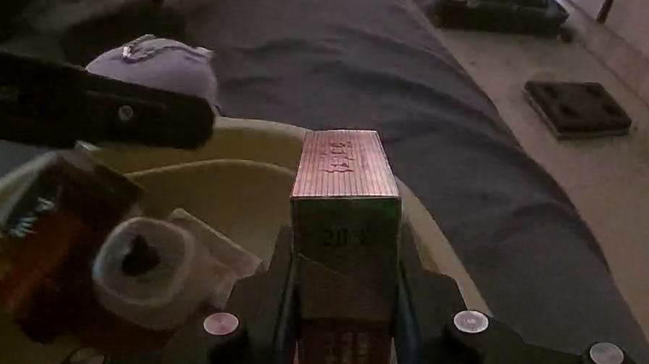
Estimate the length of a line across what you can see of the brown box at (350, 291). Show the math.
Actual size ≈ 2.1 cm
Edge pixels: (299, 291), (396, 291)
Size in pixels = 396 - 299 = 97 px
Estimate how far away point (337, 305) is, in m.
0.091
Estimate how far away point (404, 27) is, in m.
0.405
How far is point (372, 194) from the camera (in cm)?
8.9
